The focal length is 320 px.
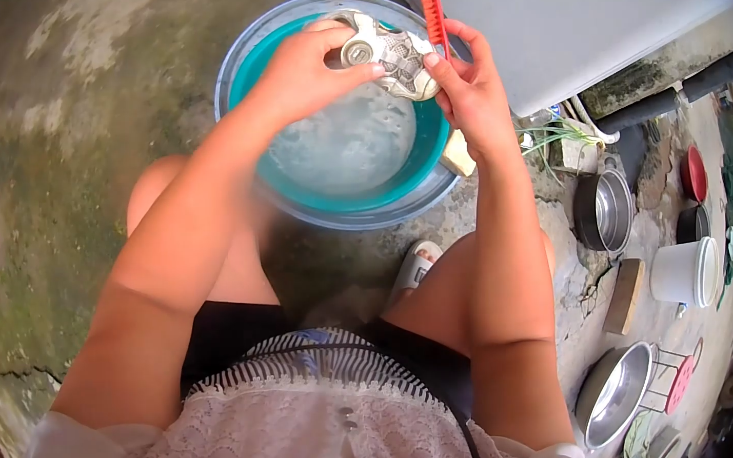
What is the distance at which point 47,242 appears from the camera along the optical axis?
60.4 centimetres

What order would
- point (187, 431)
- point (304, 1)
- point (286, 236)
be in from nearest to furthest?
1. point (187, 431)
2. point (304, 1)
3. point (286, 236)

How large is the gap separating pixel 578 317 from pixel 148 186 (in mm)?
1329

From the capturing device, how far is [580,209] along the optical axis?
94.0 centimetres

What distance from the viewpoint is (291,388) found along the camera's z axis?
238mm

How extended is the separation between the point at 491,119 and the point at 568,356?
1.153 m

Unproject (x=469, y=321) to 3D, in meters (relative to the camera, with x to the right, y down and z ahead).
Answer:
(0.130, 0.114, 0.367)

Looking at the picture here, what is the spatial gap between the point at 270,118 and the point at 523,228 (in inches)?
10.48

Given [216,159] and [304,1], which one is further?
[304,1]

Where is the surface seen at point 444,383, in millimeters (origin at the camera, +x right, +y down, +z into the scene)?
(111, 209, 384)

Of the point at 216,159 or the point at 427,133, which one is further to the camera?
the point at 427,133

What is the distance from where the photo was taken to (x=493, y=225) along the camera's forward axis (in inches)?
12.36

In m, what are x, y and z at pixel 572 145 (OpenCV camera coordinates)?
(0.733, -0.269, 0.909)

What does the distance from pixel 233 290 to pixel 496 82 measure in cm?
37.4

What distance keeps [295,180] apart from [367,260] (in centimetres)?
35.3

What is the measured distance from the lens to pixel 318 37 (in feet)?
0.814

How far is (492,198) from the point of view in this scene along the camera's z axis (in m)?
0.313

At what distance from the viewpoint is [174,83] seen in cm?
71.4

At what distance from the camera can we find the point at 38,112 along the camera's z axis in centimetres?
58.7

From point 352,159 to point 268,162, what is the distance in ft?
0.471

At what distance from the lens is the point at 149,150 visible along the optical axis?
0.688 metres

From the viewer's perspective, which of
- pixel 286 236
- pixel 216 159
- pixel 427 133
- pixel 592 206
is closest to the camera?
pixel 216 159

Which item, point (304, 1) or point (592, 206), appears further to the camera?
point (592, 206)
